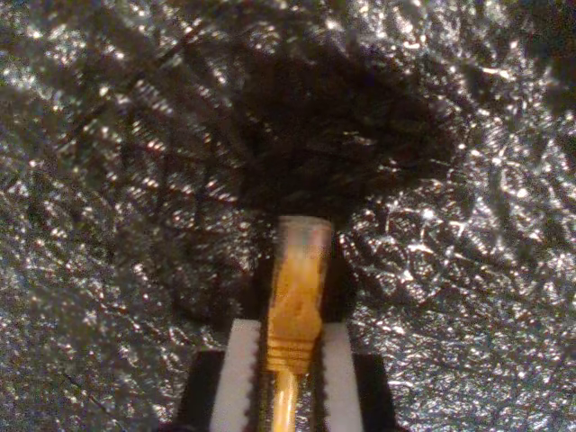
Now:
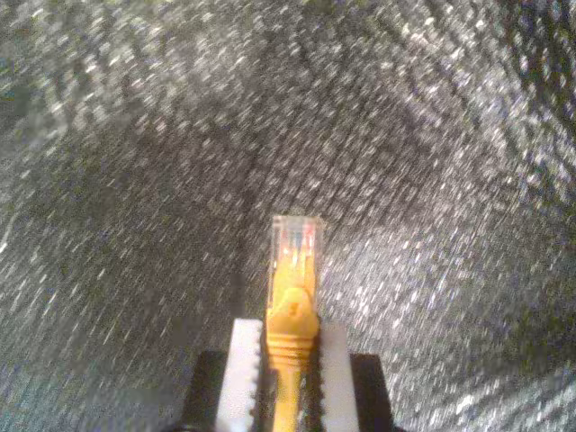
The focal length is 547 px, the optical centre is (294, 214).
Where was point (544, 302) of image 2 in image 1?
out of view
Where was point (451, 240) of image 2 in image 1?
out of view
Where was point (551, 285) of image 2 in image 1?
out of view
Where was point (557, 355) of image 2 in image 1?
out of view
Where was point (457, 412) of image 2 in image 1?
out of view
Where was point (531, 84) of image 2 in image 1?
out of view
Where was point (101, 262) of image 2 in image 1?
out of view
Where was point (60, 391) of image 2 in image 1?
out of view
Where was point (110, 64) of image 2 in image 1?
out of view
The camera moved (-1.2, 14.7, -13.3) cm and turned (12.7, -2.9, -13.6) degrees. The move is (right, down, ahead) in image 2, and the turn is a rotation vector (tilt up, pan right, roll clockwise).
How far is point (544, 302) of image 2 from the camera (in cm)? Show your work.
In image 1: out of view, so can't triangulate
Depth ≈ 28.4 cm
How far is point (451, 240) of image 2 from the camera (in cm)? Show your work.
In image 1: out of view, so can't triangulate
Depth ≈ 28.1 cm
